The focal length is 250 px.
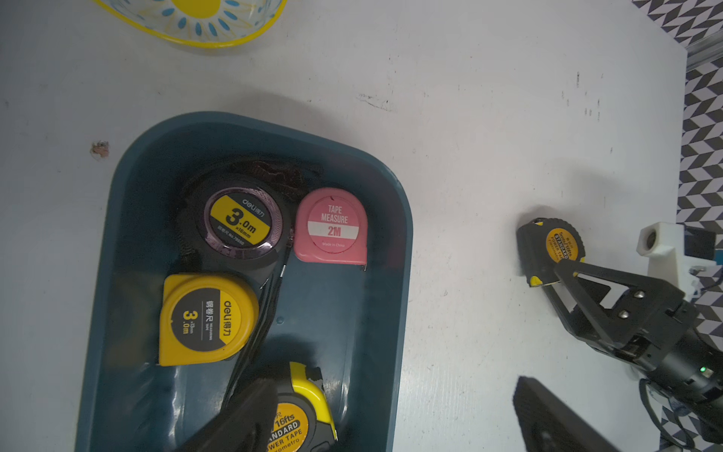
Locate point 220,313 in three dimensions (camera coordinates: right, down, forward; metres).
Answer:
(-0.109, 0.048, 0.174)

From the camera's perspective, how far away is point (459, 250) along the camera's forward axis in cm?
29.4

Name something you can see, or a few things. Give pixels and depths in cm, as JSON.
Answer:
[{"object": "table", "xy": [469, 156], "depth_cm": 30.1}, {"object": "black round tape measure", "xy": [238, 220], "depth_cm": 16.7}, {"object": "storage box", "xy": [253, 124], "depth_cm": 14.7}, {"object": "black-and-yellow tape measure", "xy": [562, 244], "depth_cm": 30.1}, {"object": "patterned bowl", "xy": [187, 22], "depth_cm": 17.7}]

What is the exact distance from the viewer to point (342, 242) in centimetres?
20.5

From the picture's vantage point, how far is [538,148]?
347 millimetres

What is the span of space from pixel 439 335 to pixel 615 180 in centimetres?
39.9

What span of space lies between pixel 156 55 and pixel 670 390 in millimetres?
493

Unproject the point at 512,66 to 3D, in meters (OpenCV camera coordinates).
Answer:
(0.174, -0.211, 0.330)

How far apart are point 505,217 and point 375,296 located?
20.1 cm

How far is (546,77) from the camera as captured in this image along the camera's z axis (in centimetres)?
35.5

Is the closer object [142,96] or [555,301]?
[142,96]

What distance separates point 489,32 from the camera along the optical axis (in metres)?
0.32

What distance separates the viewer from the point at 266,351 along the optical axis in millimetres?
212

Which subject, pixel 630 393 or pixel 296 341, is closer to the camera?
pixel 296 341

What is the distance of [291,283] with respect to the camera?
0.22 m

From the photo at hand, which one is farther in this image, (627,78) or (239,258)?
(627,78)

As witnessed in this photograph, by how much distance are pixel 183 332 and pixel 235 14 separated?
0.712 feet

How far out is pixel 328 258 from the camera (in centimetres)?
20.1
